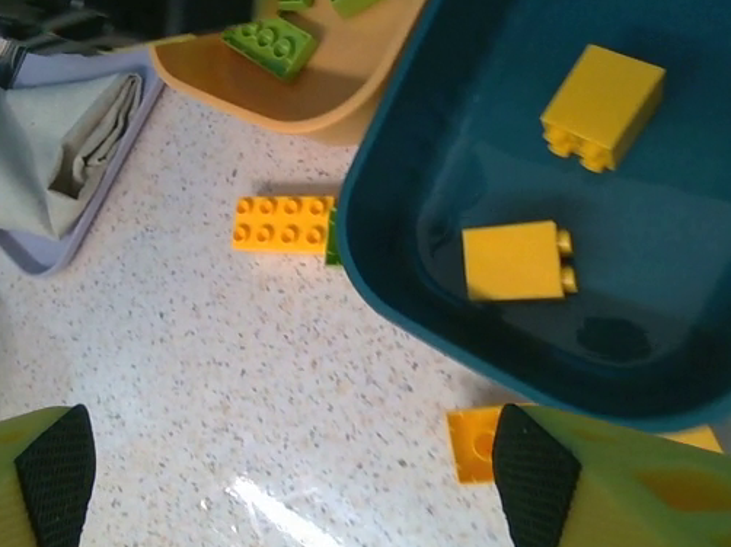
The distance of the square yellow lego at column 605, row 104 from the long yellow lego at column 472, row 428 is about 15 cm.
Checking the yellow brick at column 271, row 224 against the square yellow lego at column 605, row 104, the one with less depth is the square yellow lego.
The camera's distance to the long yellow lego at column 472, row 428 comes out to 25 cm.
